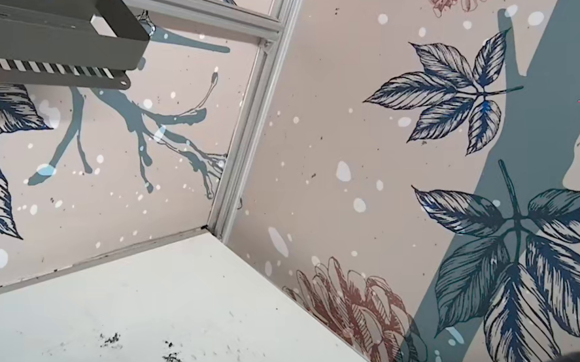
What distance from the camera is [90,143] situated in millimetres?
644

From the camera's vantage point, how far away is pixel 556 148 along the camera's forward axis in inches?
24.90

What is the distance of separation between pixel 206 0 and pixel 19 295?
1.588 ft

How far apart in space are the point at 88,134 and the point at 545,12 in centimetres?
65.3

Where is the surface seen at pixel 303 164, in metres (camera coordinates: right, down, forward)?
(0.019, -0.032, 0.857)

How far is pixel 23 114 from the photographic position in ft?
1.774

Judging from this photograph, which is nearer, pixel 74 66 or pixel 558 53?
pixel 74 66

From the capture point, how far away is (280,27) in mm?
818

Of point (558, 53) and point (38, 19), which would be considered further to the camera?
point (558, 53)

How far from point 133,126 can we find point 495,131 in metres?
0.547

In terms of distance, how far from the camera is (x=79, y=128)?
0.616 metres

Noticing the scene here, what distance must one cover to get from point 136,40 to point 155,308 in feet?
1.298

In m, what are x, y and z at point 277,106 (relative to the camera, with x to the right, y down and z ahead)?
(-0.030, -0.141, 0.875)

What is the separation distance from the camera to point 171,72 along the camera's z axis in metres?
0.710

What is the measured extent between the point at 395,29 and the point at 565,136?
0.275 m

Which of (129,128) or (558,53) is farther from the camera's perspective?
(129,128)

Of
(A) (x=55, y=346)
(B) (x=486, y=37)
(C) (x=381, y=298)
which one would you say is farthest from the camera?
(C) (x=381, y=298)

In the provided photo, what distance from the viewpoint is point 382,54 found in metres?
0.744

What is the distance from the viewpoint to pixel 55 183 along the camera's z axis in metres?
0.623

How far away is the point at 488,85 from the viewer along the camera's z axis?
0.666m

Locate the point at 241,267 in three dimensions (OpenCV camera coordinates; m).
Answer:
(-0.099, 0.153, 0.859)

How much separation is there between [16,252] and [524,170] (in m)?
0.732

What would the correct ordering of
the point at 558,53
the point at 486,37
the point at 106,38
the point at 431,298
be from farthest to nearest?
the point at 431,298 → the point at 486,37 → the point at 558,53 → the point at 106,38
